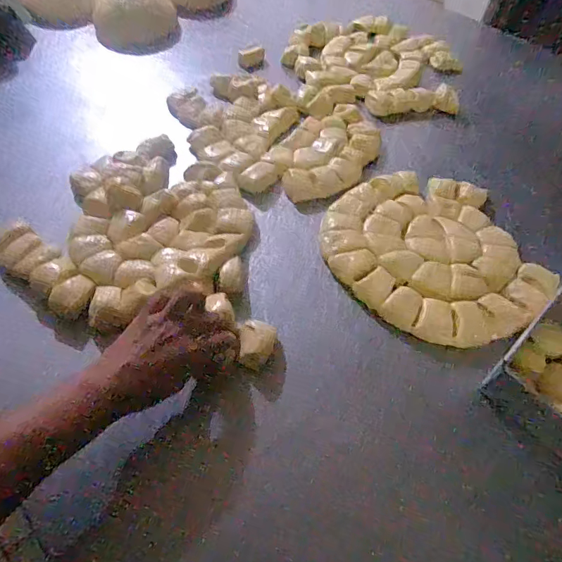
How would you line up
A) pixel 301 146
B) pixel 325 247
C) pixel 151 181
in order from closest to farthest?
pixel 325 247 → pixel 151 181 → pixel 301 146

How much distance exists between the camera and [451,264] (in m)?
0.513

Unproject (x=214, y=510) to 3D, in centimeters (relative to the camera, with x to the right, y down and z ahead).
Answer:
(-5.9, 20.4, 36.9)

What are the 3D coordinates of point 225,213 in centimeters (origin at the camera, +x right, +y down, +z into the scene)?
(-7.4, -8.9, 54.5)

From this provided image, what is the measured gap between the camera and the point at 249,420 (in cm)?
41.5

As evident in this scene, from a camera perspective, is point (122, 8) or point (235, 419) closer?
point (235, 419)

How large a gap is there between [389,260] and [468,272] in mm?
96

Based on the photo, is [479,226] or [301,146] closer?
[479,226]

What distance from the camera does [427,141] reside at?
2.252 feet

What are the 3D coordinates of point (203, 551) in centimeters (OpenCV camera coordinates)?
(-6.5, 22.9, 35.1)

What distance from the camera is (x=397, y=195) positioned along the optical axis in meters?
0.580

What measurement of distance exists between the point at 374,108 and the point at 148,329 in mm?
556

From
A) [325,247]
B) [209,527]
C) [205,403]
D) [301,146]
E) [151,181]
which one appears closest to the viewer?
[209,527]

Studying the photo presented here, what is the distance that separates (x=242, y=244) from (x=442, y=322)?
25.3 cm

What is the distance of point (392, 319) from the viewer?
47.2 cm

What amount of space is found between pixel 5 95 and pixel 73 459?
0.673 meters

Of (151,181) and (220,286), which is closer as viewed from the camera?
(220,286)

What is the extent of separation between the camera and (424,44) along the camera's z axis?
845 mm

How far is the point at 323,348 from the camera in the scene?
18.23 inches

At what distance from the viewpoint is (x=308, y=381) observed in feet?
1.456

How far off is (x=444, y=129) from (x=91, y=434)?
26.85 inches

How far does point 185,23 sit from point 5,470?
3.025 ft

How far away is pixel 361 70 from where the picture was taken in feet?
2.544
